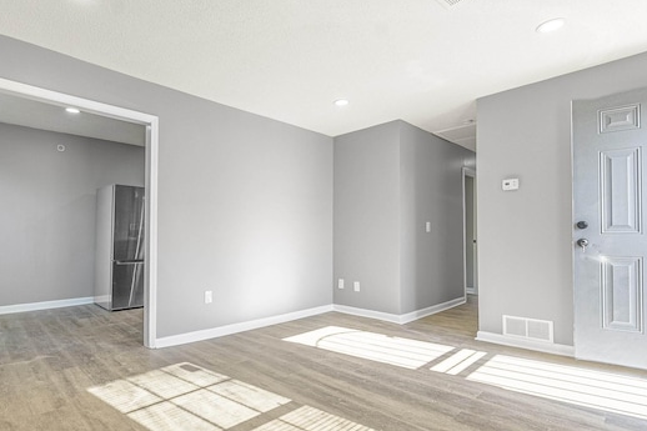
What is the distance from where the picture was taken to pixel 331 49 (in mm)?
2847

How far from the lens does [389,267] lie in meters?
4.60

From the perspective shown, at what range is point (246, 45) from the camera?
2.74 m

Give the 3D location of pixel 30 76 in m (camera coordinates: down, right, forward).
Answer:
(-1.05, -2.22, 2.59)

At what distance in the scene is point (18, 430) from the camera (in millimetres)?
1803

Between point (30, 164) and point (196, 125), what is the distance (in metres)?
3.07

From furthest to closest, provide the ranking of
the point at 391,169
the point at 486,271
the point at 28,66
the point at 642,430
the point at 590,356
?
the point at 391,169
the point at 486,271
the point at 590,356
the point at 28,66
the point at 642,430

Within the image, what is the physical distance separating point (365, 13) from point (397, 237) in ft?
9.06

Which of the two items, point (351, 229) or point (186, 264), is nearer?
point (186, 264)

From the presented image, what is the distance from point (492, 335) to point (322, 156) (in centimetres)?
304

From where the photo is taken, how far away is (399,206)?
180 inches

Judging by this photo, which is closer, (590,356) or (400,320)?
(590,356)

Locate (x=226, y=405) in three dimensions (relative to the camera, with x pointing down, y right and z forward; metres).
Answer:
(1.17, -0.60, 2.17)

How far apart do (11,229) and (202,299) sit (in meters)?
3.26

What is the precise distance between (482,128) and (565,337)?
212cm

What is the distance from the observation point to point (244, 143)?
13.7 ft

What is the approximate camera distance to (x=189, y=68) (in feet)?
10.1

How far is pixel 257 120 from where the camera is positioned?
4335 mm

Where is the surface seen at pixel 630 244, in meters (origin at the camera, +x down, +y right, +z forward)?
(0.23, 2.42, 3.03)

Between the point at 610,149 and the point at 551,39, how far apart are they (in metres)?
1.07

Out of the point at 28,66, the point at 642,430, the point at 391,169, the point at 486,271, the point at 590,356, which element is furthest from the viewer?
the point at 391,169

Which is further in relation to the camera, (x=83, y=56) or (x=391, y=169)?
(x=391, y=169)

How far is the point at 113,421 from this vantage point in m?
1.93
